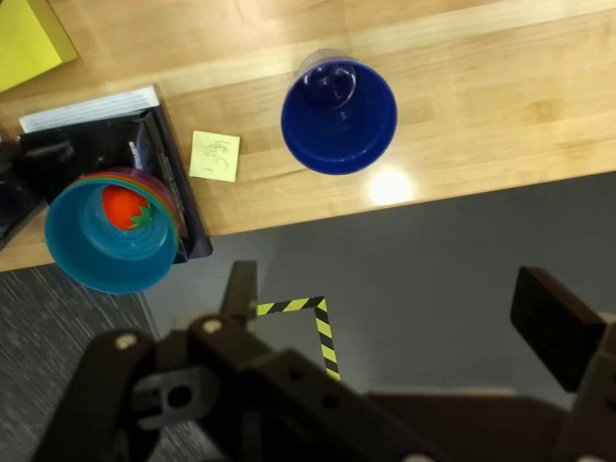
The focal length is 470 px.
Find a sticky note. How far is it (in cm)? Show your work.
Pixel: (214, 156)
Edge pixels: (190, 153), (238, 159)
Size in the image = √((238 - 190)² + (159 - 153)²) = 48 px
True size ≈ 5.2 cm
Distance from the camera = focal length · true size / size in the image = 470 · 5.2 / 48 = 50.9 cm
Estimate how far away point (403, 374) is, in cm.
201.9
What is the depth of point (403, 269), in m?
1.756
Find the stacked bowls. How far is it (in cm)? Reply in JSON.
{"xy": [111, 269], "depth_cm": 48.0}
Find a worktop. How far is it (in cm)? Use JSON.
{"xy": [501, 89], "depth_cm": 49.6}
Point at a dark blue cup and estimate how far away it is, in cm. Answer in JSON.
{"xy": [339, 117], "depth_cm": 47.4}
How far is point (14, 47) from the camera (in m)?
0.439
